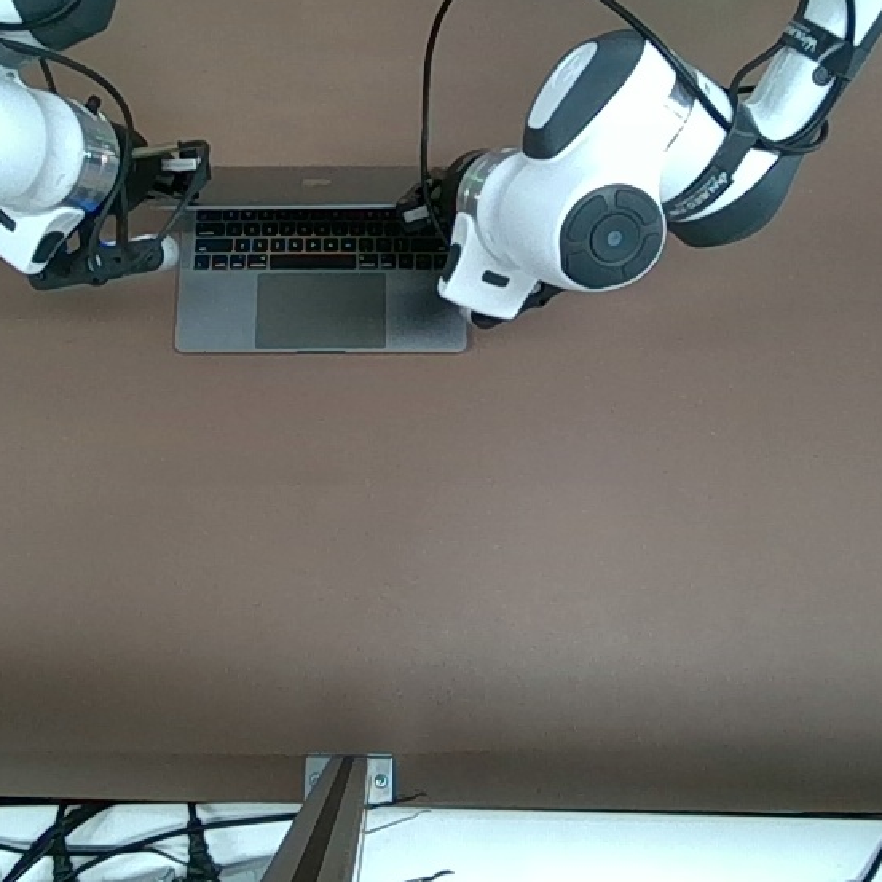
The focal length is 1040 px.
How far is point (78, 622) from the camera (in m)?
1.004
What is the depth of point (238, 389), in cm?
108.1
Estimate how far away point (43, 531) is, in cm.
103.3
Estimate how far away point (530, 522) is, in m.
1.036
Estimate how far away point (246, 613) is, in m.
1.011
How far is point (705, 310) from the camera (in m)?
1.108
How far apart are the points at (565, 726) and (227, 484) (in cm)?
39.8
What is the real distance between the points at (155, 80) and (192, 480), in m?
0.467
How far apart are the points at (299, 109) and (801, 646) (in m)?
0.764
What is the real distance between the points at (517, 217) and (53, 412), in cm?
59.6
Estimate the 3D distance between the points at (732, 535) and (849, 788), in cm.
24.5
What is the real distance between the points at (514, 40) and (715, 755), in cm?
78.3
